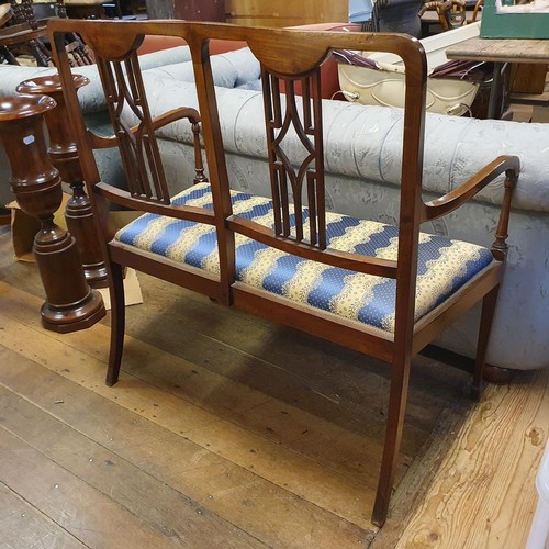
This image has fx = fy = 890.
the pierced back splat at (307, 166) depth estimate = 196 cm.
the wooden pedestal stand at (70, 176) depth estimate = 308 cm.
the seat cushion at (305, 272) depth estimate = 219 cm.
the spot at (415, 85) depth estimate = 173 cm.
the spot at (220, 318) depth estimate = 304 cm.
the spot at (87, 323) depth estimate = 304 cm.
